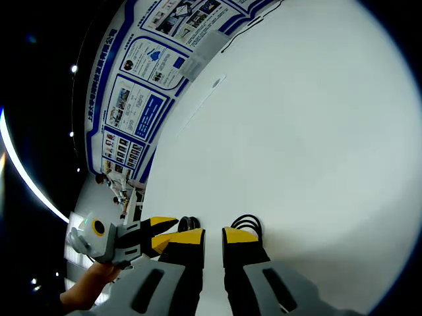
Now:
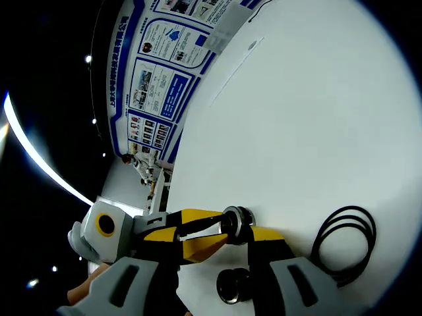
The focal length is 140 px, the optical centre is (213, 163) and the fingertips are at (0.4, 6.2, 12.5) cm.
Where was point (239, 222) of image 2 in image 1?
[188, 226]
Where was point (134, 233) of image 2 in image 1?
[118, 236]
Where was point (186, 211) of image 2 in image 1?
[153, 218]
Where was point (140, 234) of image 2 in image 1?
[121, 237]
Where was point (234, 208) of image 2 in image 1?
[186, 217]
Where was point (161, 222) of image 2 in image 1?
[137, 227]
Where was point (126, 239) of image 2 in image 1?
[112, 240]
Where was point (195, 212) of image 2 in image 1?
[160, 219]
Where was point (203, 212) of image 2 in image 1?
[165, 219]
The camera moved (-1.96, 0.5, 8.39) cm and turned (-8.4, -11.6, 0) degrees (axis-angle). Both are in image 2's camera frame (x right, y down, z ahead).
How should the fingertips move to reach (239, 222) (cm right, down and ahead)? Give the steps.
Match in image 1: (188, 226)
Lens distortion: too large to triangulate
Estimated depth ~ 12.2 cm
Right of the camera ~ 2.4 cm
Down from the camera ~ 5.6 cm
From the fingertips = (right, down, depth) - fingertips = (2.4, 5.6, 12.2) - (0.4, 6.2, 12.5) = (2.0, -0.6, -0.3) cm
Between the fingers? maybe
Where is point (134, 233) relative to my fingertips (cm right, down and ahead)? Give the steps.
Match in image 1: (118, 236)
Lens distortion: too large to triangulate
Estimated depth ~ 14.7 cm
Right of the camera ~ -10.5 cm
Down from the camera ~ 9.3 cm
From the fingertips = (right, down, depth) - fingertips = (-10.5, 9.3, 14.7) - (0.4, 6.2, 12.5) = (-10.9, 3.1, 2.2) cm
Between the fingers? no
